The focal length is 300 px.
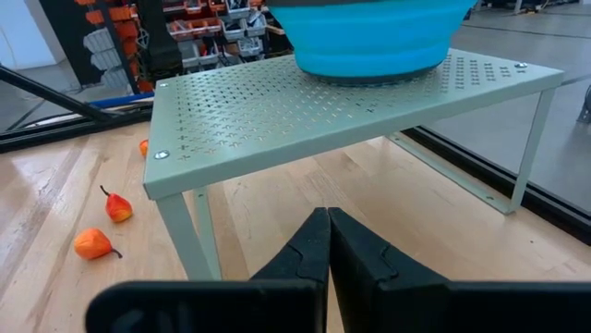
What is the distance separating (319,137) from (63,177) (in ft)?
1.665

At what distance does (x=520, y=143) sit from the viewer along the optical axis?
2054 millimetres

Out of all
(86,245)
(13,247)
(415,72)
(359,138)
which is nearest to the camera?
(359,138)

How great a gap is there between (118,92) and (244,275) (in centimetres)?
287.6

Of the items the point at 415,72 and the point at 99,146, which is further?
the point at 99,146

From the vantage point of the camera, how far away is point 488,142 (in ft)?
6.919

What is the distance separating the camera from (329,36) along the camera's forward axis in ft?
0.727

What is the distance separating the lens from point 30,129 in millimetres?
643

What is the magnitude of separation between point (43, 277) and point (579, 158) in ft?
8.351

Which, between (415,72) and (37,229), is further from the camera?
(37,229)

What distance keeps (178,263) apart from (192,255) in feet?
0.438

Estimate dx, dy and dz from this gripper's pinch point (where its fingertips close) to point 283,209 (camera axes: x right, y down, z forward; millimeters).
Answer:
(-26, 32, 255)

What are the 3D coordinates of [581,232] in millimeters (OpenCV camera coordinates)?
(268, 60, 278)

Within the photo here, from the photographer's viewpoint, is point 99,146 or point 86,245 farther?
point 99,146

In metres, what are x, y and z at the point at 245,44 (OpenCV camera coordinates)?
(-0.387, -0.931, 2.243)

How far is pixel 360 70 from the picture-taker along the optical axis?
0.777 ft

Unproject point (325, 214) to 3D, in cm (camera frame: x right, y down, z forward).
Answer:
(0.9, 1.5, 9.7)

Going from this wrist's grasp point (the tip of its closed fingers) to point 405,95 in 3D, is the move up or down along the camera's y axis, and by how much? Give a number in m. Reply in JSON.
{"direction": "up", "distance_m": 0.074}

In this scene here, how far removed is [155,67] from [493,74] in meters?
0.609

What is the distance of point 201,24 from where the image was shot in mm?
2107

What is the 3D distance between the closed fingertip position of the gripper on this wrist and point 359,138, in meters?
0.100

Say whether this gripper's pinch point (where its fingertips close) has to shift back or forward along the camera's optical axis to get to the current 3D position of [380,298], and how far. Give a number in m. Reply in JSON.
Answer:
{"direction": "back", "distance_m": 0.055}

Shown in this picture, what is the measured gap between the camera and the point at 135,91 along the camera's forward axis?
8.210 feet

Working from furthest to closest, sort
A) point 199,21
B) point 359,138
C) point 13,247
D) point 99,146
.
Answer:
point 199,21 → point 99,146 → point 13,247 → point 359,138

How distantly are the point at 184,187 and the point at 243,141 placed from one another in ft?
0.149

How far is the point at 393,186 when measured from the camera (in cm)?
37.9

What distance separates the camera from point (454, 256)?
27.8cm
